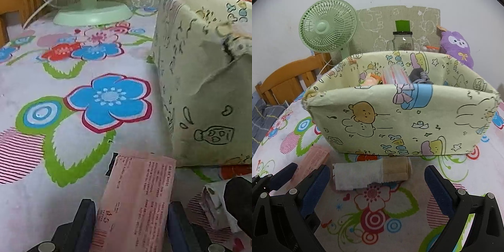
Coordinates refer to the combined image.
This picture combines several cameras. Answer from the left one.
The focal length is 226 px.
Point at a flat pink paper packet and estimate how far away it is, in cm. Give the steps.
Pixel: (135, 223)
Edge pixels: (97, 219), (164, 233)
Apparent span = √((164 − 97)² + (233 − 219)²) = 68 px
Physical span ≈ 3.6 cm
Distance from the camera = focal length × physical span / apparent span = 226 × 3.6 / 68 = 12.0 cm
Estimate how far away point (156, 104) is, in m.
0.205
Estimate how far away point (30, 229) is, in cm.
12.2
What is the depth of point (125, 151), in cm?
14.9
